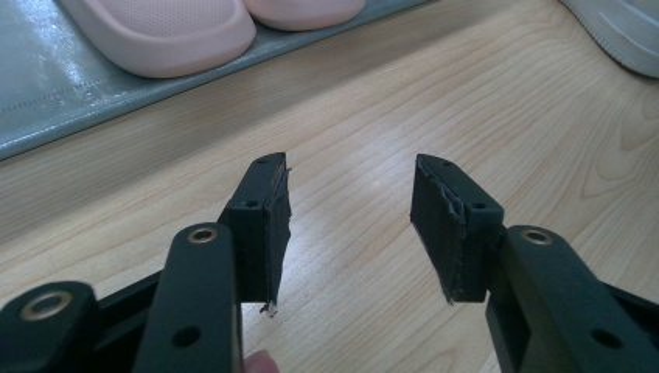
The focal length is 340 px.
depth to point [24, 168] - 16.2 centimetres
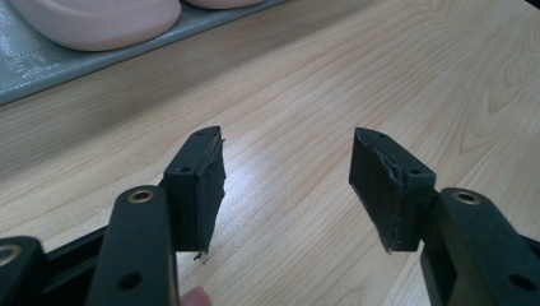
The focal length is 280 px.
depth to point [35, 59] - 16.3 centimetres
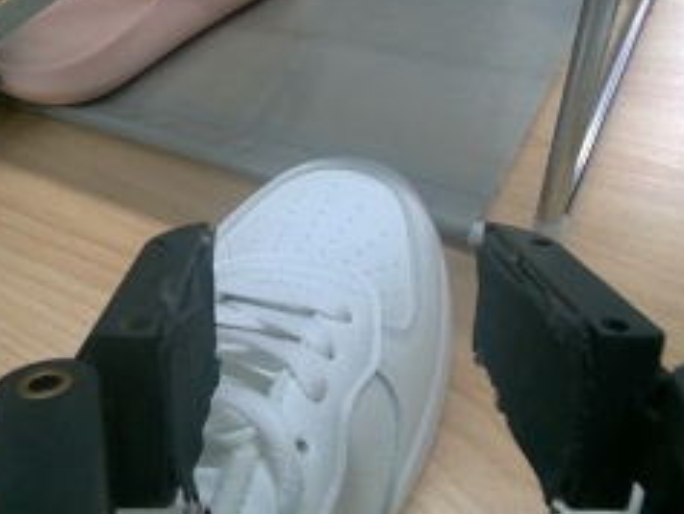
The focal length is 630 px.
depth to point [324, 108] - 34.9 centimetres
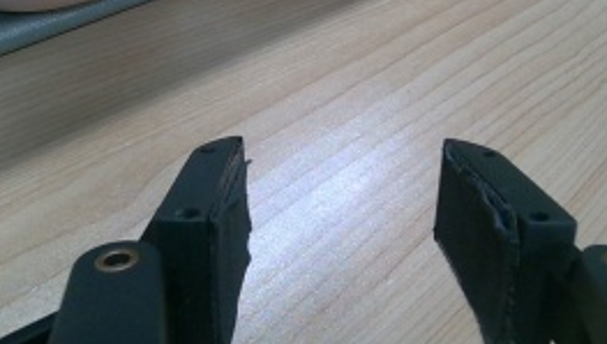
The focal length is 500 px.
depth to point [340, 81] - 20.7 centimetres
